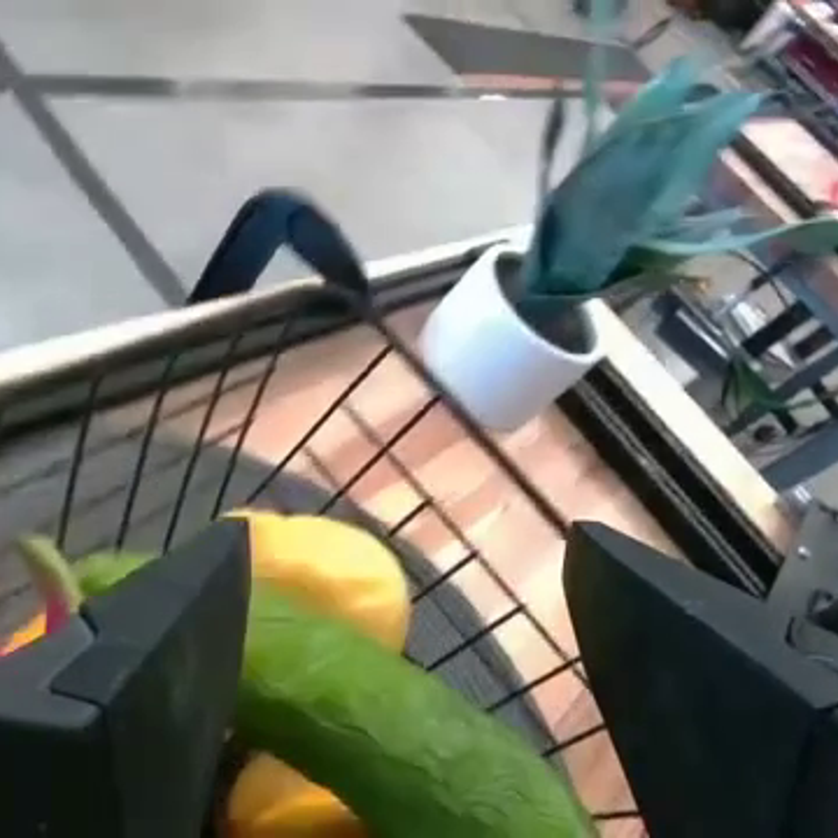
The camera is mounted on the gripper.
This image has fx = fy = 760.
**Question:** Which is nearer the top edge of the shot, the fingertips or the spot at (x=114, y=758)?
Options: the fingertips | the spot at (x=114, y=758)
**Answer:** the fingertips

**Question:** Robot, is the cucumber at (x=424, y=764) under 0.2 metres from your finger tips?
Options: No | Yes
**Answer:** Yes

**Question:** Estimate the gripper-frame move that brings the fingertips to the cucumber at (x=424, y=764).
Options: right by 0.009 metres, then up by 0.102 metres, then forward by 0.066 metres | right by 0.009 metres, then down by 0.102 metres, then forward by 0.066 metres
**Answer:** right by 0.009 metres, then down by 0.102 metres, then forward by 0.066 metres

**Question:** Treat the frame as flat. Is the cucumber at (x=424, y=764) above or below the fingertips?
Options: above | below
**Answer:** below

